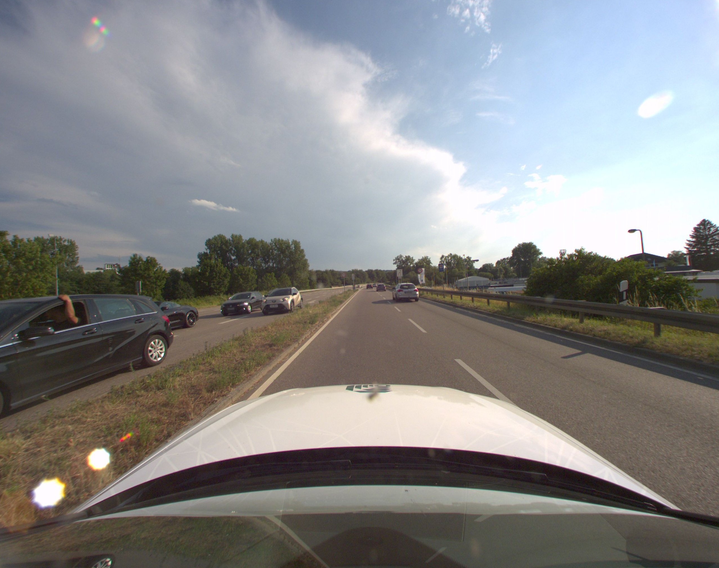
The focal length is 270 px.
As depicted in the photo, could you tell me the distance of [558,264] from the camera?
12.1 metres

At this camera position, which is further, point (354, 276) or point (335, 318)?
point (354, 276)

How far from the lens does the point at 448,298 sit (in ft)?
74.2

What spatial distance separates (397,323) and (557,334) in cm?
496

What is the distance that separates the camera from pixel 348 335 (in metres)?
8.11

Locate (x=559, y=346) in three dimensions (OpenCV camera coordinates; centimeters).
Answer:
(446, 138, 600)

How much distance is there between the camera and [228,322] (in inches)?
543

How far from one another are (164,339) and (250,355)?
251cm

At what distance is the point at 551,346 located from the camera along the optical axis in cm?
602

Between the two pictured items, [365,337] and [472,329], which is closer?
[365,337]

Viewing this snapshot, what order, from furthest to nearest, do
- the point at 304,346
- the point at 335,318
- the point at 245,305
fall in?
the point at 245,305, the point at 335,318, the point at 304,346

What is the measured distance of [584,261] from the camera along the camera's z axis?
1137 centimetres

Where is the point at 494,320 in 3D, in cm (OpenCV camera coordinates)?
(516, 137, 1029)

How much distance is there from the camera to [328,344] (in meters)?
6.93

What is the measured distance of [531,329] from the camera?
825 centimetres

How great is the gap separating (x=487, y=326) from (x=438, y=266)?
13.2 meters

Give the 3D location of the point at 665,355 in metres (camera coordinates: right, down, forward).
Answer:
(5.45, 1.26, 4.75)

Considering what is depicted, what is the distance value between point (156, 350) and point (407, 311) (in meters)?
11.3

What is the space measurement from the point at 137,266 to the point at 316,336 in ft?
151

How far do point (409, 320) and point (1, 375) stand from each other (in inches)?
388

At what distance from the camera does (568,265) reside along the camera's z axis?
37.7 ft

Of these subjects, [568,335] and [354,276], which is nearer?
[568,335]

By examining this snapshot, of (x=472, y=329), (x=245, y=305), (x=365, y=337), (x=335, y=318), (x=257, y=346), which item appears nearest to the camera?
(x=257, y=346)
